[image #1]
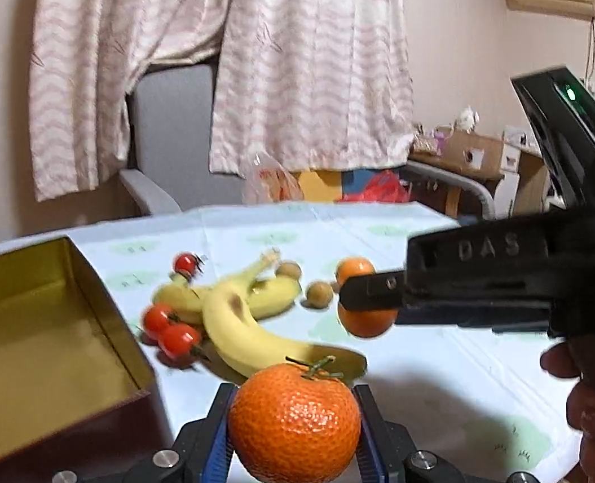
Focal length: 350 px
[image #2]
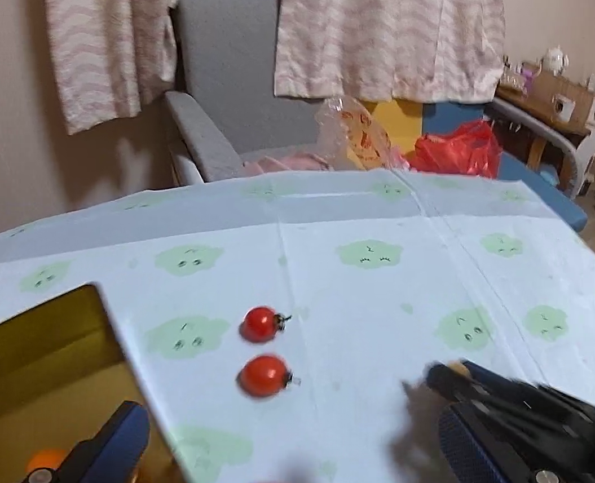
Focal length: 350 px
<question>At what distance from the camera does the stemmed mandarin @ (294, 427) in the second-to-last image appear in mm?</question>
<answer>79 millimetres.</answer>
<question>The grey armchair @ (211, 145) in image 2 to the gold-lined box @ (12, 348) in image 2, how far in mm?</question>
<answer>My estimate is 454 millimetres.</answer>
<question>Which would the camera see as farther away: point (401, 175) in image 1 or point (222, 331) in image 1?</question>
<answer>The more distant is point (401, 175) in image 1.</answer>
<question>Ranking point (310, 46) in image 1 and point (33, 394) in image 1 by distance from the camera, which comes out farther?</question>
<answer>Point (310, 46) in image 1 is deeper.</answer>
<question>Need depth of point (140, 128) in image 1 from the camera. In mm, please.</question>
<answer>Close to 967 millimetres.</answer>
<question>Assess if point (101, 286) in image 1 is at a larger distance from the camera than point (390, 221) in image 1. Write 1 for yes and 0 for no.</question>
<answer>0</answer>
